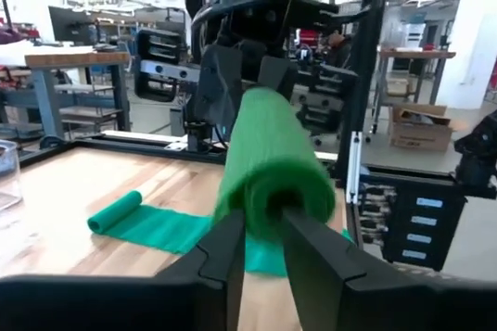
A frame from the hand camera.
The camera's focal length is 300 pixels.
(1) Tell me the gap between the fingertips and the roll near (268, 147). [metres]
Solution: It measures 0.028 metres.
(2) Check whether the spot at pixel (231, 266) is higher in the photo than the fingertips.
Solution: No.
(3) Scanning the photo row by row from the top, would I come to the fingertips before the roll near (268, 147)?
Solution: No.
